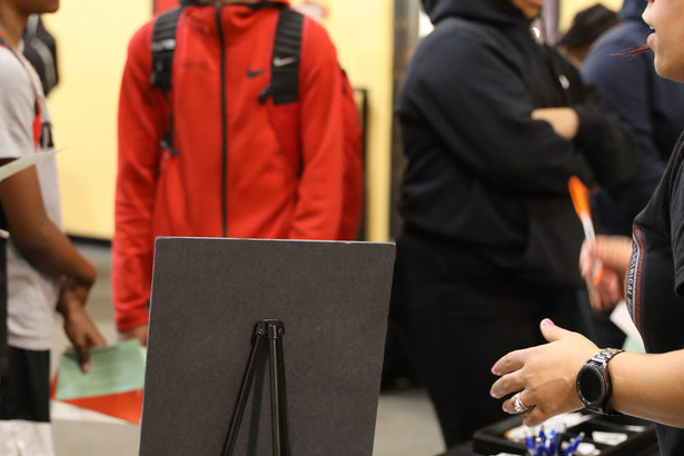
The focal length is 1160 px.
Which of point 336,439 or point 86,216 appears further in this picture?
point 86,216

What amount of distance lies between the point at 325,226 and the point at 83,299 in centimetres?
56

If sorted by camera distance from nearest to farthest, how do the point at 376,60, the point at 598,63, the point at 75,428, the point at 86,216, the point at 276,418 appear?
the point at 276,418, the point at 598,63, the point at 75,428, the point at 376,60, the point at 86,216

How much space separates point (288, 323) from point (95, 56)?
6.77 m

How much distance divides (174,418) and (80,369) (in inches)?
41.5

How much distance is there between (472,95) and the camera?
2.45 metres

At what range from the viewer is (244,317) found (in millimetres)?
1295

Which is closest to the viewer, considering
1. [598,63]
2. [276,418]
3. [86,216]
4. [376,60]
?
[276,418]

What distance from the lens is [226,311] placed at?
129cm

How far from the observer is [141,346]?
2332mm

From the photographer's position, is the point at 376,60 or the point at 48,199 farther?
the point at 376,60

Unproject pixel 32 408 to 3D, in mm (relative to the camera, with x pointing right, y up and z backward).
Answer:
(-607, -355, -2262)

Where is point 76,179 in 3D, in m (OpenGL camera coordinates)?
(-1.84, 0.34, -7.97)

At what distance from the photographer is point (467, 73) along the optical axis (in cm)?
245

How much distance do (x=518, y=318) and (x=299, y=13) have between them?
0.86 m

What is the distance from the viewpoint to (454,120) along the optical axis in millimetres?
2475

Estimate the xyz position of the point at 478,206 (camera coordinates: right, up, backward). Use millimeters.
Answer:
(290, 46, -2470)

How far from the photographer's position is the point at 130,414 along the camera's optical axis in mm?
2190

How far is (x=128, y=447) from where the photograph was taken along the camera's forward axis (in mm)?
4210

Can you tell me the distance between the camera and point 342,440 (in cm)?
137

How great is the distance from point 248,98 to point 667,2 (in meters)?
1.47

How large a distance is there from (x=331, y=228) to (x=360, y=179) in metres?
0.26
